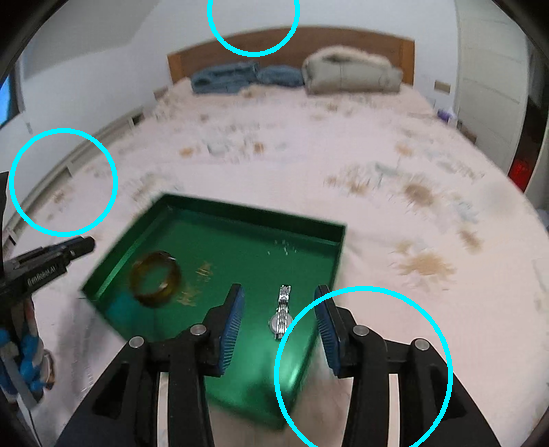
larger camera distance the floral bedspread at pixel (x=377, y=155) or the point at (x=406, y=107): The point at (x=406, y=107).
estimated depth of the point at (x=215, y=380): 15.4 cm.
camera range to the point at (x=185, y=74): 119.4 cm.
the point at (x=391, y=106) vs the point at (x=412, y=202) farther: The point at (x=391, y=106).
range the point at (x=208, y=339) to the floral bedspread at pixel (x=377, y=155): 46.9 cm.
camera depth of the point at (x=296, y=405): 13.4 cm.
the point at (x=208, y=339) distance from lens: 7.2 cm.
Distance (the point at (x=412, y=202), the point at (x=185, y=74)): 179.3 cm.
